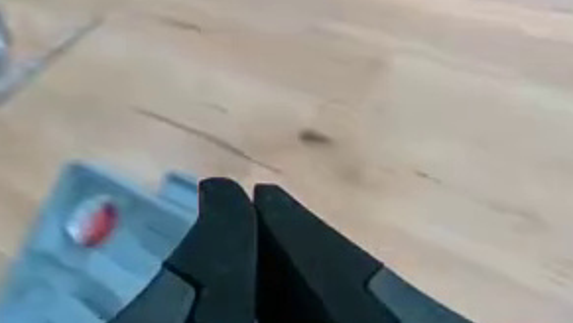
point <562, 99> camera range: 12.6 in.
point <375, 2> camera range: 14.8 in.
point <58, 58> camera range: 18.7 in.
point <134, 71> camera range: 17.3 in.
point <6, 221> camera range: 17.4 in.
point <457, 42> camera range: 13.7 in.
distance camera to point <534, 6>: 13.3 in.
